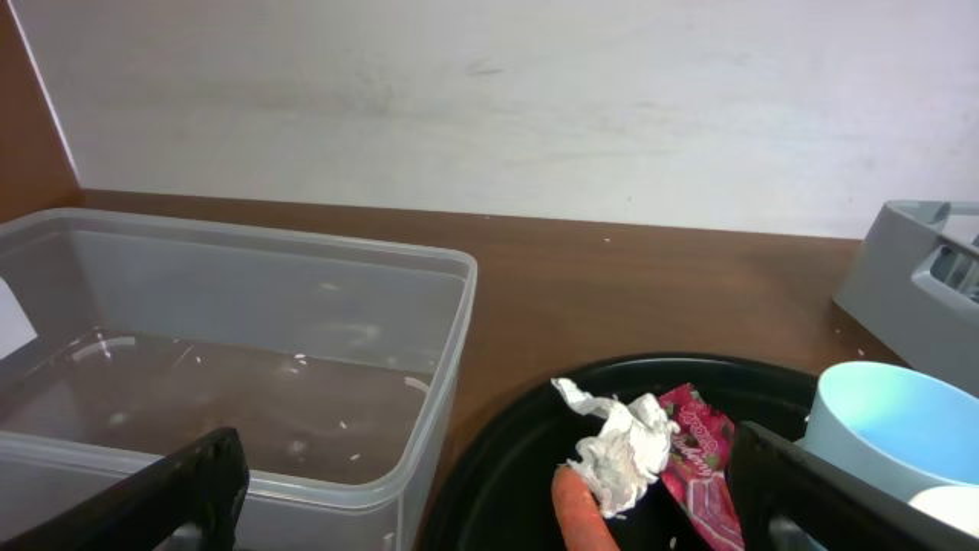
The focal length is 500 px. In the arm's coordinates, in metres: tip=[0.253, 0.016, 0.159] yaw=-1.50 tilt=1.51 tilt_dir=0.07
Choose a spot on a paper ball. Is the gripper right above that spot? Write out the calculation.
Paper ball: at (621, 450)
Spot straight below the gripper: below the picture
Gap right in the picture: about 0.084 m
Gap up in the picture: about 0.130 m
Picture right, in the arm's axes = (cos(yaw), sin(yaw)) = (cos(-1.50), sin(-1.50)) = (0.071, -0.997)
Picture up, in the arm's axes = (-sin(yaw), cos(yaw)) = (0.997, 0.071)
Move = gap right * picture right + gap up * picture up = 0.084 * (0.071, -0.997) + 0.130 * (0.997, 0.071) = (0.136, -0.075) m
New position = tip + move = (0.253, 0.016) + (0.136, -0.075) = (0.389, -0.059) m
Length of the move = sqrt(0.136^2 + (-0.075)^2) = 0.155 m
Lined up (within 0.02 m)? 0.155 >= 0.02, so no
